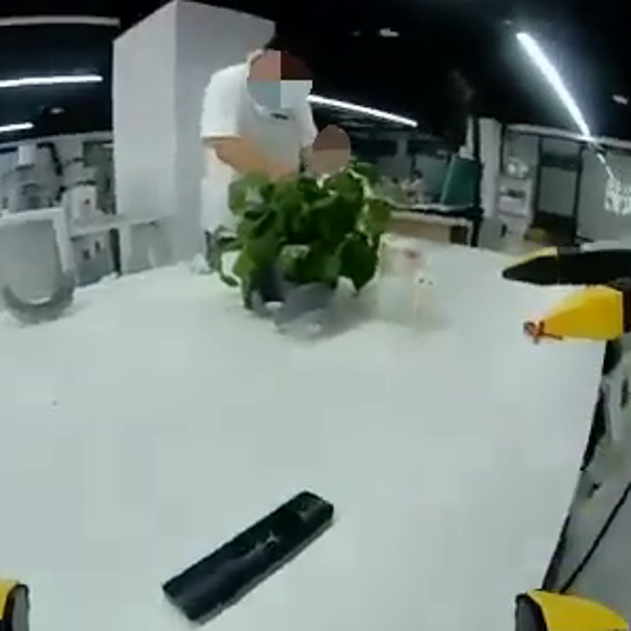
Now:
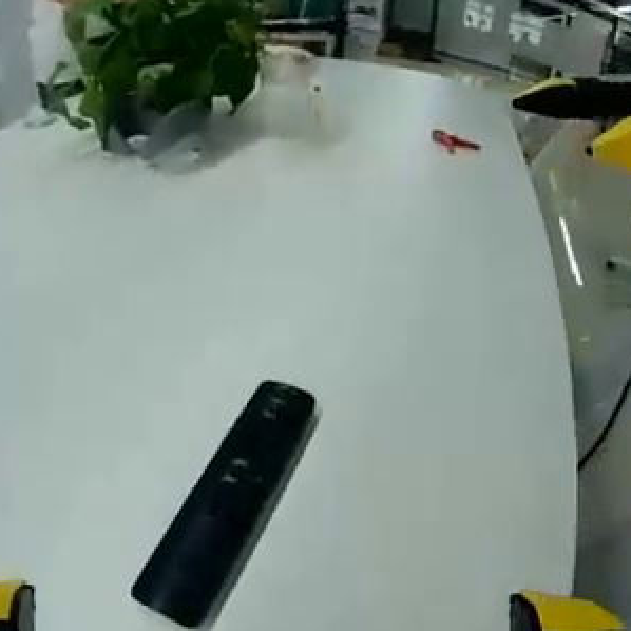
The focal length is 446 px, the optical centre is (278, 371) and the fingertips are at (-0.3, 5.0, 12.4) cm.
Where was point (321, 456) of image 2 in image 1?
[327, 547]
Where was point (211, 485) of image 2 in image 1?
[244, 541]
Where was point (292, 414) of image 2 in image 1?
[315, 516]
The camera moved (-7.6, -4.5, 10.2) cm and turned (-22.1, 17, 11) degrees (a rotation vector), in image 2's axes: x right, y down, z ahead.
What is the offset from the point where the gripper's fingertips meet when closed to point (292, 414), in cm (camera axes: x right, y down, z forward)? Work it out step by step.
In image 1: (315, 516)
Lens distortion: small
Corrected for the turn = (315, 516) rotated by (22.1, -17, -11) degrees = (192, 343)
Shift in x = 192 - 292 = -100 px
Pixels from centre = 192 - 278 = -86 px
Depth = (focal length * move right - pixels from centre * move ahead) / shift = (446 * (-7.6) - (-86) * 10.2) / (-100) = (-3389.6 - (-877.2)) / (-100) = -2512.4 / (-100) = 25.1 cm
Right of the camera = (x - centre x) * depth / focal length = (292 - 278) * 25.1 / 446 = 0.8 cm
Down from the camera = (y - centre y) * depth / focal length = (414 - 371) * 25.1 / 446 = 2.4 cm
Offset = (right, down, depth) - fingertips = (0.8, 2.4, 25.1) - (-0.3, 5.0, 12.4) = (1.1, -2.6, 12.7) cm
If I closed now, would that point be between the fingertips? no
